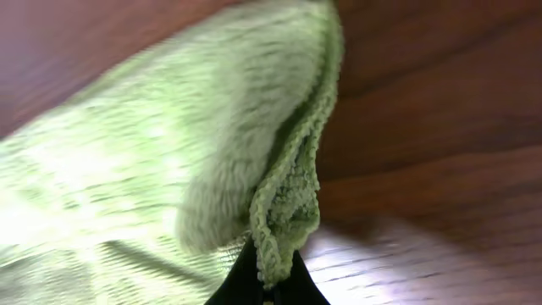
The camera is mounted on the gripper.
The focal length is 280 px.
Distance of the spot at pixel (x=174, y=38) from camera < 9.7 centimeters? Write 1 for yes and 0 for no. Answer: 0
